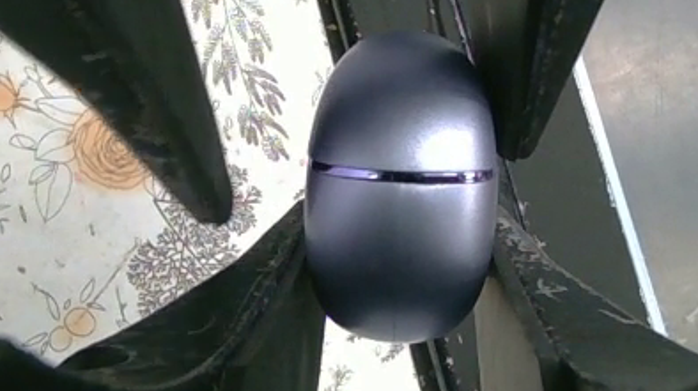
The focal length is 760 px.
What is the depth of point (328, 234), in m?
0.10
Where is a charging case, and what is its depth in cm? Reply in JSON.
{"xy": [403, 186], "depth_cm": 10.1}
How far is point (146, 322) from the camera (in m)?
0.09
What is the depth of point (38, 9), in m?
0.07
